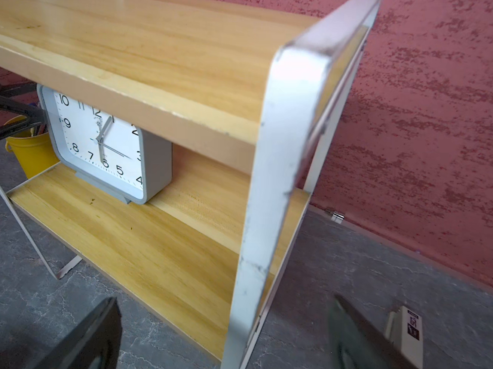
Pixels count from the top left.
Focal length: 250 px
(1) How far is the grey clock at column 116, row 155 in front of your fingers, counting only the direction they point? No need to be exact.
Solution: 19 centimetres.
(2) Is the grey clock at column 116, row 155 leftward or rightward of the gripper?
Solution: Left.
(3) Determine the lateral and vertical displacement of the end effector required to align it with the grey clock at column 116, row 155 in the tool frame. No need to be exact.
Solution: Left 12 centimetres, down 2 centimetres.
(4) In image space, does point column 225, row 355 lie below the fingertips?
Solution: Yes.
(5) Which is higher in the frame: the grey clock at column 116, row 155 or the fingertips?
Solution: The grey clock at column 116, row 155.
